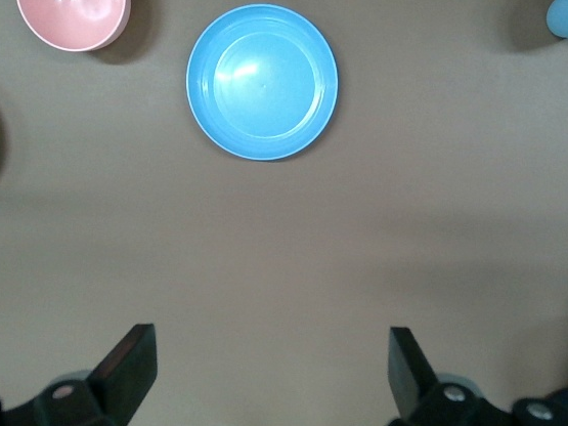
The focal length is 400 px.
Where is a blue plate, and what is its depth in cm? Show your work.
Location: (262, 78)
Edge pixels: (261, 4), (261, 159)
Size in pixels = 159 - 4 = 155 px
True size ≈ 19.8 cm
Distance = focal length * true size / size in pixels = 400 * 19.8 / 155 = 51.1 cm
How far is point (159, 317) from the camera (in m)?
0.60
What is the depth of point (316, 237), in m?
0.57
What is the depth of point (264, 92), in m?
0.53
